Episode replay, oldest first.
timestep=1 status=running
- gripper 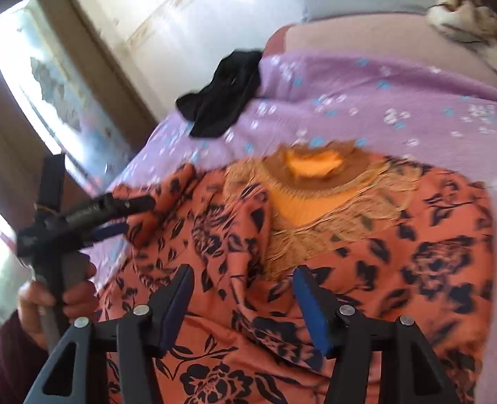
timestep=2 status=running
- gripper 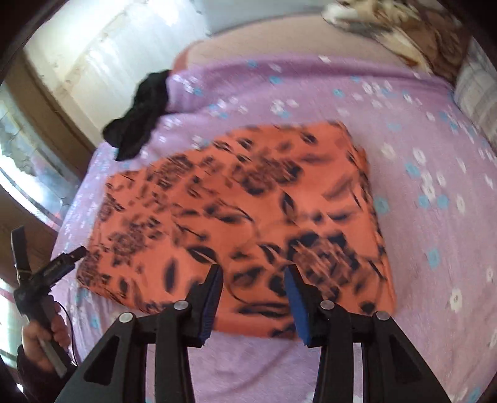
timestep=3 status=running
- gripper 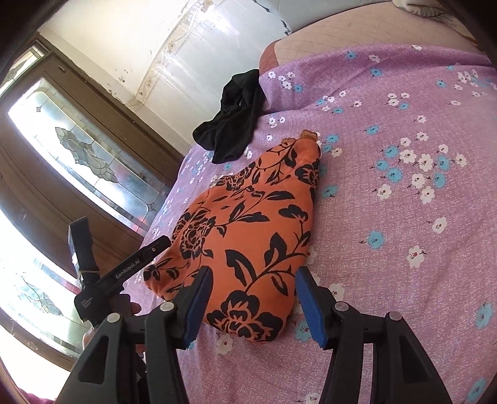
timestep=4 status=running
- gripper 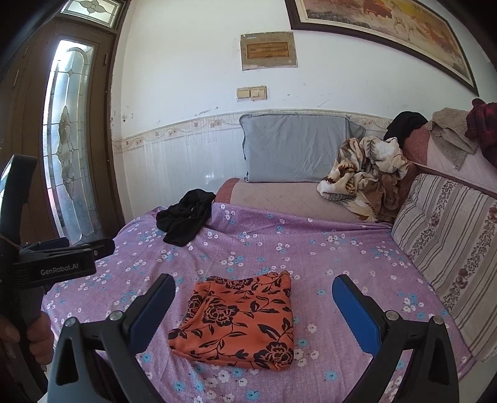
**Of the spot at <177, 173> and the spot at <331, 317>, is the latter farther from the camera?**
no

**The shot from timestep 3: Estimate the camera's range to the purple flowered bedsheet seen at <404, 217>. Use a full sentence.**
The camera's distance to the purple flowered bedsheet seen at <404, 217> comes out to 14.9 centimetres.

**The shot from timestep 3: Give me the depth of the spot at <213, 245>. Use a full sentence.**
The picture puts the spot at <213, 245> at a depth of 22.5 centimetres.

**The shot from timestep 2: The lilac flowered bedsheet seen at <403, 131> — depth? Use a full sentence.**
From the lens, the lilac flowered bedsheet seen at <403, 131> is about 21.7 centimetres away.

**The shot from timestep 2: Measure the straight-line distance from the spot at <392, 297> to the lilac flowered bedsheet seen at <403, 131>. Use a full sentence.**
A straight line from the spot at <392, 297> to the lilac flowered bedsheet seen at <403, 131> would be 27.9 centimetres long.

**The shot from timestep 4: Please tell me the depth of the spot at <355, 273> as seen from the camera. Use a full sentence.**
Judging by eye, the spot at <355, 273> is 53.6 centimetres from the camera.

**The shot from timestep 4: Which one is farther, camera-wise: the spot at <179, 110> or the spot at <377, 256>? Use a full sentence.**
Comparing how far the spot at <179, 110> and the spot at <377, 256> are from the camera, the farther is the spot at <179, 110>.

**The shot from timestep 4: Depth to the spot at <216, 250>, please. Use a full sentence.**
From where the picture was taken, the spot at <216, 250> is about 73.5 centimetres away.

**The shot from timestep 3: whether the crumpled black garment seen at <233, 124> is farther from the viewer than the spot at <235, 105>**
no

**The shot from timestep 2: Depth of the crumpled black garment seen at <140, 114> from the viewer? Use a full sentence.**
The crumpled black garment seen at <140, 114> sits 46.0 centimetres from the camera.

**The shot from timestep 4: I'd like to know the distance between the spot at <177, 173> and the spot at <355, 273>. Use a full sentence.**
In the real scene, the spot at <177, 173> and the spot at <355, 273> are separated by 115.9 centimetres, point to point.

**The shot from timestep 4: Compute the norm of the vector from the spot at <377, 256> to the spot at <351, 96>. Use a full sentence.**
The spot at <377, 256> and the spot at <351, 96> are 91.4 centimetres apart.

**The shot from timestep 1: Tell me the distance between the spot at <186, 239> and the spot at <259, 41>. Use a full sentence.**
In the real scene, the spot at <186, 239> and the spot at <259, 41> are separated by 83.4 centimetres, point to point.

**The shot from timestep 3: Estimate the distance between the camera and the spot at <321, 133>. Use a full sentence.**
Seen from the camera, the spot at <321, 133> lies at a depth of 31.8 centimetres.

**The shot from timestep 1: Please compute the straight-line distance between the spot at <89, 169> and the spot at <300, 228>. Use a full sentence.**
distance from the spot at <89, 169> to the spot at <300, 228> is roughly 112.8 centimetres

